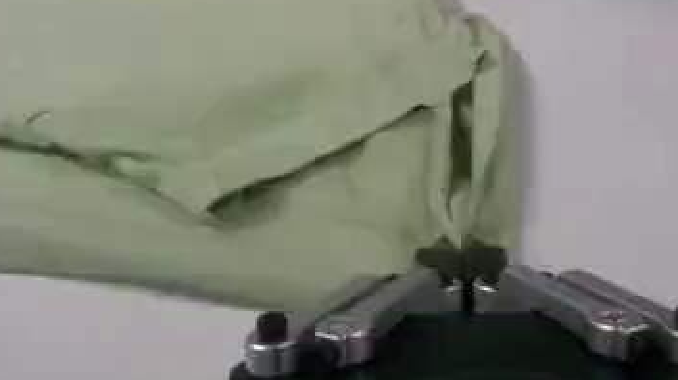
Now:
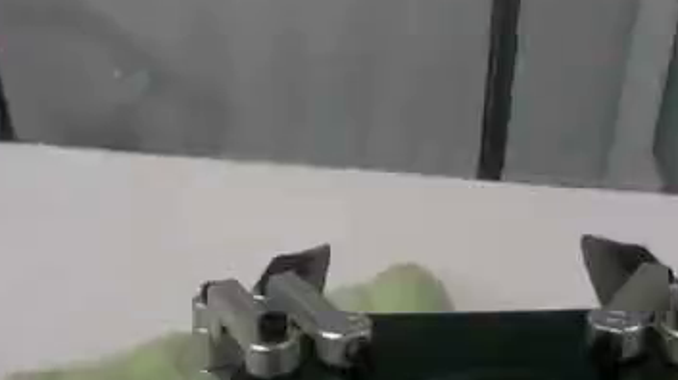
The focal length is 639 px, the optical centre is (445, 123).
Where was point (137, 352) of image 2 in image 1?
[103, 8]
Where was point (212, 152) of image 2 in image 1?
hidden
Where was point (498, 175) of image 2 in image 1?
hidden
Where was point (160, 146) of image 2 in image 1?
hidden
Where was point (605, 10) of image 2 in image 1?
out of view
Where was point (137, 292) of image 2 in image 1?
out of view
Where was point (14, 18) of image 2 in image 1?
out of view
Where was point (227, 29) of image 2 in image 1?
out of view
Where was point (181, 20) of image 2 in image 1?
out of view
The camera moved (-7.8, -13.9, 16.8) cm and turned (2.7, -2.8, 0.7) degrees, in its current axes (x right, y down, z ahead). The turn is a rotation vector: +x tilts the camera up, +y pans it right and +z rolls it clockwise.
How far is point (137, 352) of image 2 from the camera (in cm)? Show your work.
Match in image 1: (103, 8)
Lens distortion: small
With the camera's turn undone = (103, 8) rotated by (-2.7, 2.8, -0.7) degrees = (143, 45)
Parallax in y = 45 - 352 = -307 px
Pixels from centre = 45 - 123 = -78 px
Depth = (focal length * move down - pixels from centre * move ahead) / parallax = (639 * (-13.9) - (-78) * 16.8) / (-307) = (-8882.1 - (-1310.4)) / (-307) = -7571.7 / (-307) = 24.7 cm
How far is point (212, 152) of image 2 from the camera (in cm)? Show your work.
Match in image 1: hidden, so can't triangulate
Depth by eye ≈ 163.0 cm
